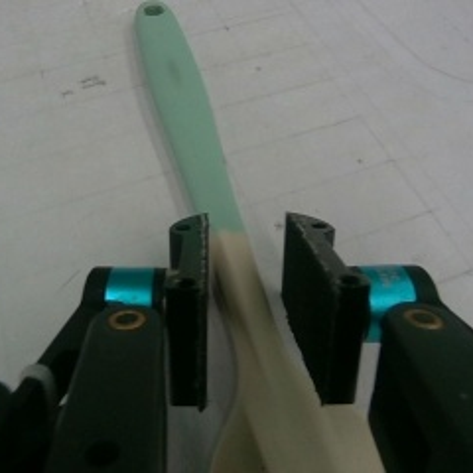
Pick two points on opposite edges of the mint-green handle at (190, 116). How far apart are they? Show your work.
Real size ≈ 1.6 cm
Edges: (163, 126), (210, 110)
Size in pixels = sqrt((210 - 163)^2 + (126 - 110)^2) = 50 px
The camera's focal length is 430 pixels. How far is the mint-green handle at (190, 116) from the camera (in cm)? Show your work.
Distance = focal length * real size / size in pixels = 430 * 1.6 / 50 = 13.8 cm
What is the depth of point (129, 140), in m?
0.129
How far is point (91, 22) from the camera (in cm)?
15.9
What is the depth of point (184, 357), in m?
0.073
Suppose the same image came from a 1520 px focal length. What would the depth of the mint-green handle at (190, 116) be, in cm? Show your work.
Distance = focal length * real size / size in pixels = 1520 * 1.6 / 50 = 48.6 cm
